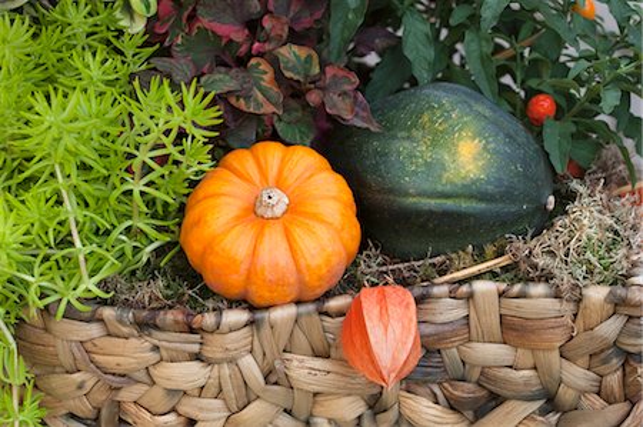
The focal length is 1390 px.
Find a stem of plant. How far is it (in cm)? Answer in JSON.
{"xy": [73, 226], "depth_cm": 70.2}
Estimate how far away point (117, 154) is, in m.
0.734
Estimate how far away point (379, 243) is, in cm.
81.0
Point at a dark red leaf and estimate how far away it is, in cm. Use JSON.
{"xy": [260, 90], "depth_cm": 78.7}
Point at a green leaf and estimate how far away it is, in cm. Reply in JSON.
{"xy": [419, 44], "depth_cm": 84.4}
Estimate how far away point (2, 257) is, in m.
0.676
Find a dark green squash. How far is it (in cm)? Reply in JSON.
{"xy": [443, 172], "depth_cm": 78.6}
